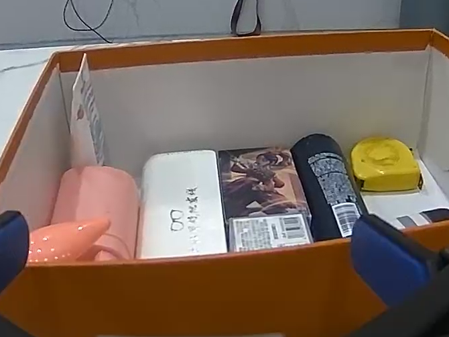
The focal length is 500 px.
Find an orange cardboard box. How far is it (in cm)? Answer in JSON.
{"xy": [287, 291], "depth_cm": 16.8}
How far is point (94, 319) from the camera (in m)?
0.175
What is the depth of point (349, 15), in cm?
179.9
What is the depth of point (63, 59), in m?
0.344
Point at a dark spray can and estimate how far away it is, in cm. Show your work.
Position in the image: (328, 183)
Endpoints: (303, 192), (350, 180)
Apparent span = √((350 − 303)² + (192 − 180)²) = 49 px
True span ≈ 3.3 cm
Depth = focal length × true span / apparent span = 500 × 3.3 / 49 = 33.7 cm
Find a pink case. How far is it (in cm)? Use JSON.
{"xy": [93, 203], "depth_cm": 28.9}
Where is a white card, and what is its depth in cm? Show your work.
Position in the image: (88, 115)
Endpoints: (84, 57), (88, 165)
Apparent span = √((88 − 84)² + (165 − 57)²) = 108 px
True span ≈ 7.1 cm
Depth = focal length × true span / apparent span = 500 × 7.1 / 108 = 32.9 cm
